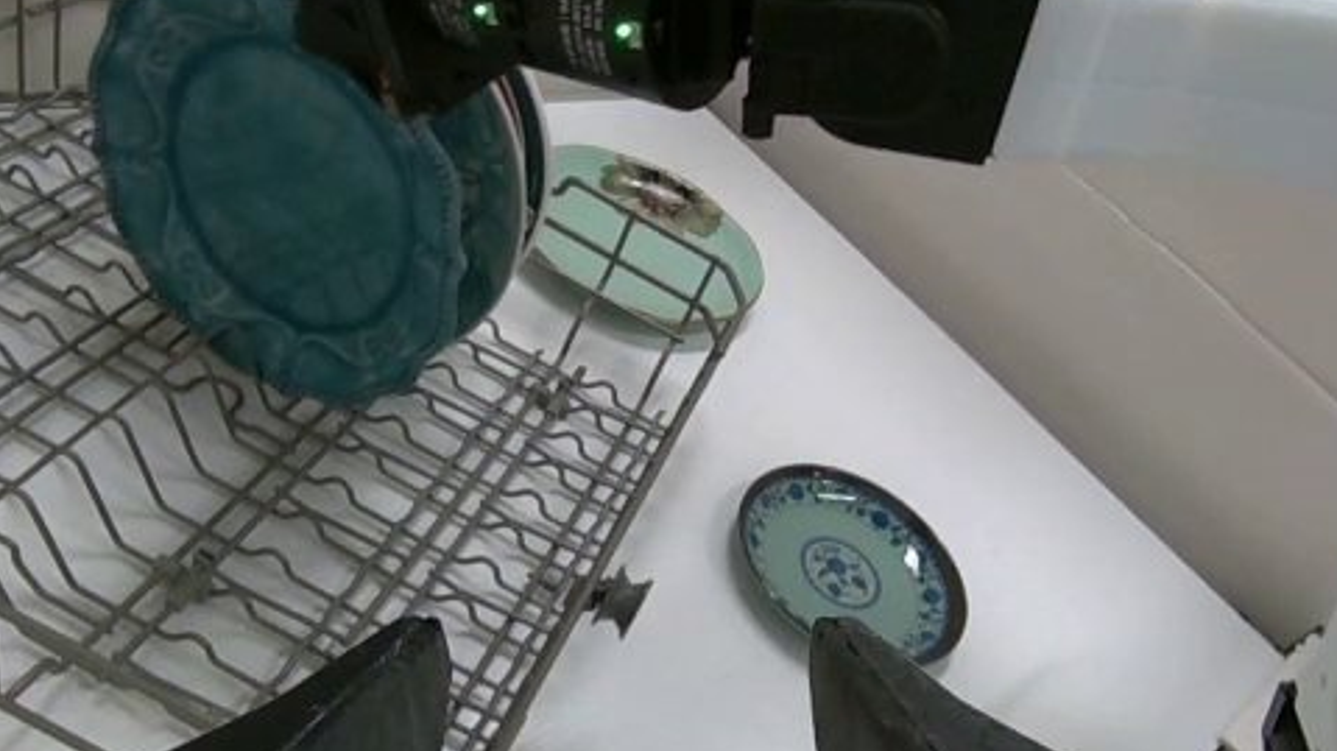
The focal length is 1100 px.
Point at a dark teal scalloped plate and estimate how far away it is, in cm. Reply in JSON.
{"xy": [283, 177], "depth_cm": 49.3}
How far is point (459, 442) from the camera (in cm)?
60.2
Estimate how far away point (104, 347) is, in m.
0.546
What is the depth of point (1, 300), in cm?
54.0
